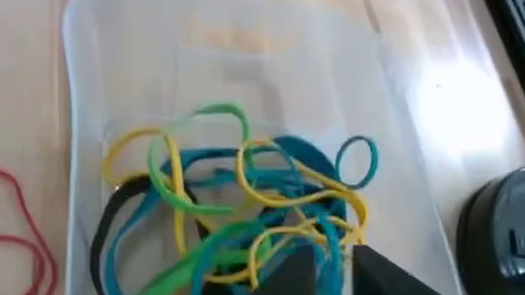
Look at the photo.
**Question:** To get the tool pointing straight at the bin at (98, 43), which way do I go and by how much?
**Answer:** 126 millimetres left, 54 millimetres up

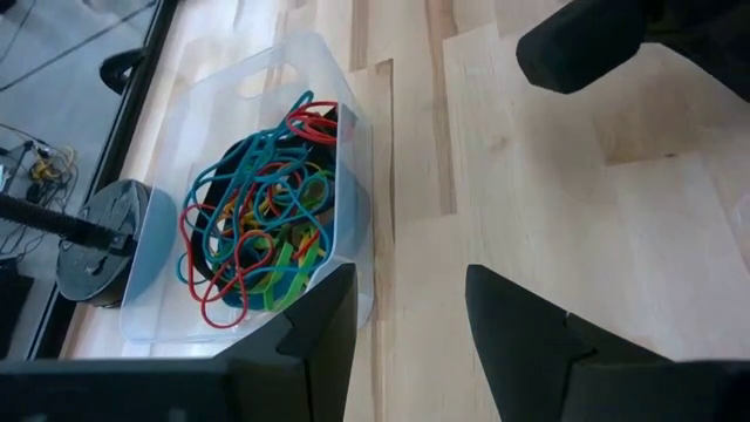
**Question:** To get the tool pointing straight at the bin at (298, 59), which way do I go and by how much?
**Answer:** 92 millimetres left, 73 millimetres up

